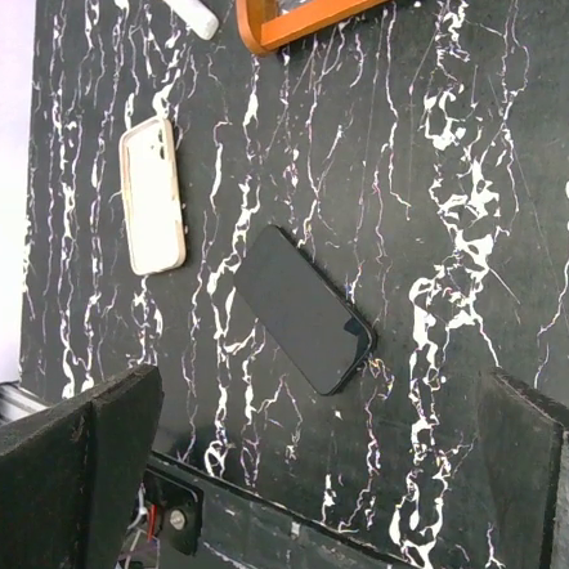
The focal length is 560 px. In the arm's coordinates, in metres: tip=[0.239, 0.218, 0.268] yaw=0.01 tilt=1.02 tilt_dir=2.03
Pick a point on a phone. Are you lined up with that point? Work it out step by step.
Phone: at (317, 328)
Where the gripper would land if it went straight down: (558, 338)
Error right in the picture ≈ -0.190 m
Error up in the picture ≈ 0.006 m
Picture right, in the arm's axes = (cos(yaw), sin(yaw)) = (cos(0.01), sin(0.01)) = (1.000, 0.010)
Picture up, in the arm's axes = (-sin(yaw), cos(yaw)) = (-0.010, 1.000)
Move = error right × picture right + error up × picture up = -0.190 × (1.000, 0.010) + 0.006 × (-0.010, 1.000) = (-0.190, 0.004) m
Target = tip + move = (0.239, 0.218) + (-0.190, 0.004) = (0.049, 0.222) m
Distance to move = √((-0.190)² + 0.004²) = 0.190 m
Lined up (within 0.02 m)? 0.190 ≥ 0.02, so no
